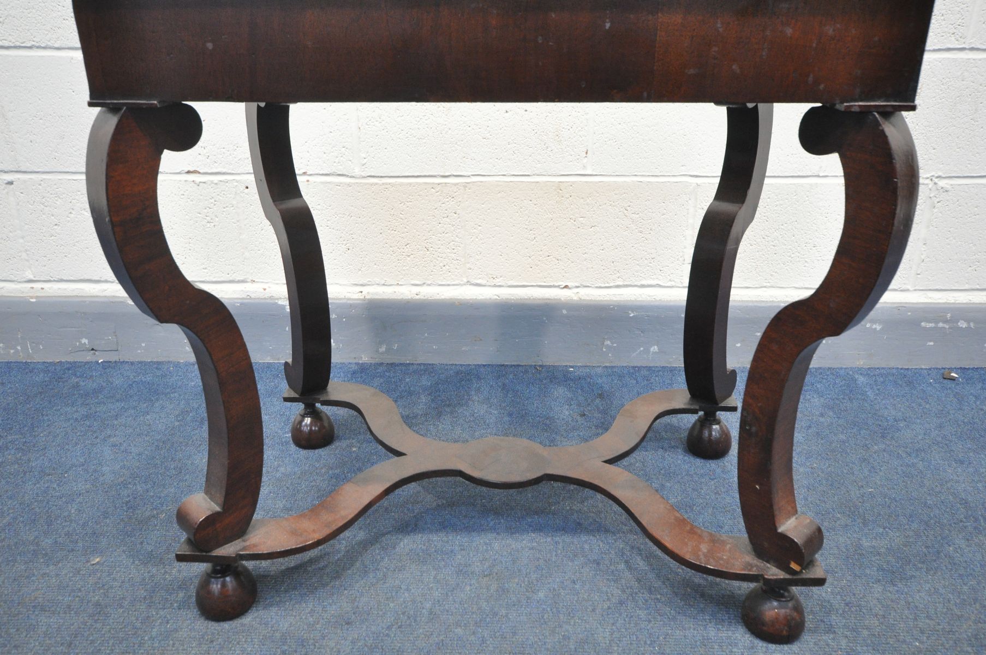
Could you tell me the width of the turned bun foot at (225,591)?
around 6.8 centimetres
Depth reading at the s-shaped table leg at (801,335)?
around 104.4 centimetres
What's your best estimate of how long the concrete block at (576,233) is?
around 39.9 centimetres
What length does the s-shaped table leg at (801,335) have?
around 53.9 centimetres
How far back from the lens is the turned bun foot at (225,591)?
around 115.5 centimetres
